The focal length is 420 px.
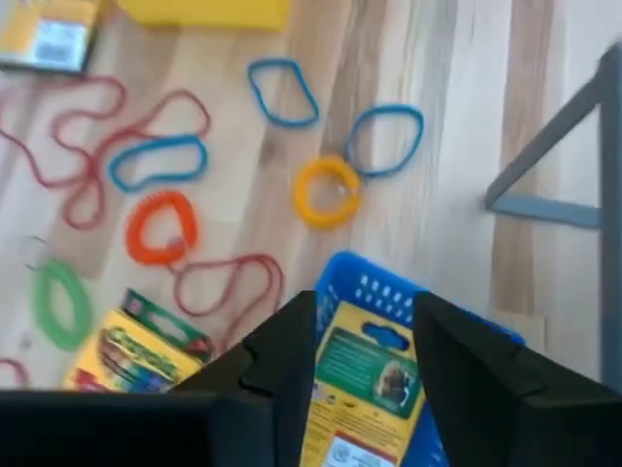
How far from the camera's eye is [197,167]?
310 millimetres

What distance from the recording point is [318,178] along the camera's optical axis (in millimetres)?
305

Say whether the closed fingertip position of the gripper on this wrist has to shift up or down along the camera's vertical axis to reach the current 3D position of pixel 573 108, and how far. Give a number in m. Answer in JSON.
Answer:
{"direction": "up", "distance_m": 0.074}

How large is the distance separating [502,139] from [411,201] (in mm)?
86

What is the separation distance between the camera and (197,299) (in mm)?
285

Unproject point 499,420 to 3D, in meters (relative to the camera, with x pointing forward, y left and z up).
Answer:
(0.062, -0.028, -0.028)

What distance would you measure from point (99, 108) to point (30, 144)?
0.057 meters

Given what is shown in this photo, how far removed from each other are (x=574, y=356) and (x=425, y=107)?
0.202 meters

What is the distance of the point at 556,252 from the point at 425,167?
10.7cm

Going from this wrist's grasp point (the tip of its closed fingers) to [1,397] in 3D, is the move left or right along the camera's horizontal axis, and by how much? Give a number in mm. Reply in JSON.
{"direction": "left", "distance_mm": 41}

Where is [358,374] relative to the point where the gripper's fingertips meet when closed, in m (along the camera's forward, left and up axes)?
(0.144, -0.014, -0.066)

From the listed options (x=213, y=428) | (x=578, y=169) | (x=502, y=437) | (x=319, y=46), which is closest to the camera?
(x=213, y=428)

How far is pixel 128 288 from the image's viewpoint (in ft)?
0.931

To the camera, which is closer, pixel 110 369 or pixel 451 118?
pixel 110 369

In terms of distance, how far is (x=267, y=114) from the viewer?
319 millimetres

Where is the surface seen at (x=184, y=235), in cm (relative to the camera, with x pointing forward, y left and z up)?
(29.6, 8.8, -0.1)

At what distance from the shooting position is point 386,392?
0.248 meters

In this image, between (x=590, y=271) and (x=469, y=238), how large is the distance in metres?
0.084

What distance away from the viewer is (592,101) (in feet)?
0.533

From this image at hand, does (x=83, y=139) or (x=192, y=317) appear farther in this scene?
(x=83, y=139)

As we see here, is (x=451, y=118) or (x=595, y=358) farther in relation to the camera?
(x=451, y=118)

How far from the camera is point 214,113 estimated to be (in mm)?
324

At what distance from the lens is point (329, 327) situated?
0.263 metres

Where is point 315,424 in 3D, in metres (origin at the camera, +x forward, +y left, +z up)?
(0.246, -0.003, -0.113)

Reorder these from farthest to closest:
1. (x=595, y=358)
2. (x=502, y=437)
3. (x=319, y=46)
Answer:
(x=319, y=46) → (x=595, y=358) → (x=502, y=437)

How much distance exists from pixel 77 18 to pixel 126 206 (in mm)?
167

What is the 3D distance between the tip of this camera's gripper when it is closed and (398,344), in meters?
0.161
